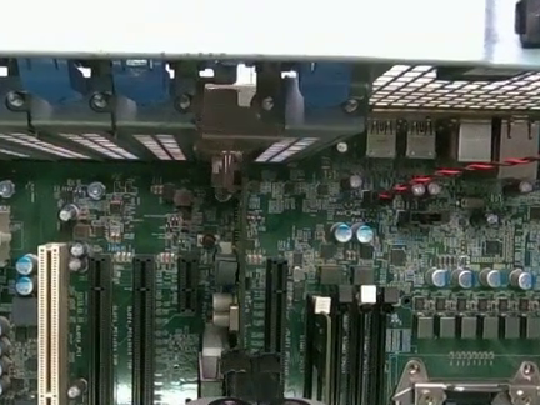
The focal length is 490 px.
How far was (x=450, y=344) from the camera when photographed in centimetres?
24.1

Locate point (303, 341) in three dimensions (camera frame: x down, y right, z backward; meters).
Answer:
(0.066, 0.015, -0.233)

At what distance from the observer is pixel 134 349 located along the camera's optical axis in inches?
8.76

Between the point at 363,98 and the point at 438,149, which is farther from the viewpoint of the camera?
the point at 438,149

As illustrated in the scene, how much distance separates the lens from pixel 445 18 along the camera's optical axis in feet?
0.275

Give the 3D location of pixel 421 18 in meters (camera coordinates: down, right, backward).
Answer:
(-0.030, 0.025, -0.083)

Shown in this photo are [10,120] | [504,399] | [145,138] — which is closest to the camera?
[10,120]

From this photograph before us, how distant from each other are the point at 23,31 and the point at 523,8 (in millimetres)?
82

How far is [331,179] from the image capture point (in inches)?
9.26

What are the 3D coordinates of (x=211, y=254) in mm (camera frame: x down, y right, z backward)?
(24, -27, -228)

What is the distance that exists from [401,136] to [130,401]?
17.4 cm

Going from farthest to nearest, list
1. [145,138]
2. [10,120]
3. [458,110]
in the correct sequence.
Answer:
[458,110], [145,138], [10,120]

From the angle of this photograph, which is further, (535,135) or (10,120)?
(535,135)

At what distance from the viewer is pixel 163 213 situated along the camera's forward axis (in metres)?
0.226

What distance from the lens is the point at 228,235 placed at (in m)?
0.229

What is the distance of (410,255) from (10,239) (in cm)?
18.7

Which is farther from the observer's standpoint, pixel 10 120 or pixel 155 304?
pixel 155 304

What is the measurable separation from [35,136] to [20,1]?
67 mm

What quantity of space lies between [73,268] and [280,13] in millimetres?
172

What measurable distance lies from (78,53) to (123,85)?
3.1 cm

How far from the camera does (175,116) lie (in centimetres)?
12.0

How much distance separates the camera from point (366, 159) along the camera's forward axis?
236mm

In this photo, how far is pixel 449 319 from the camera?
9.19 inches
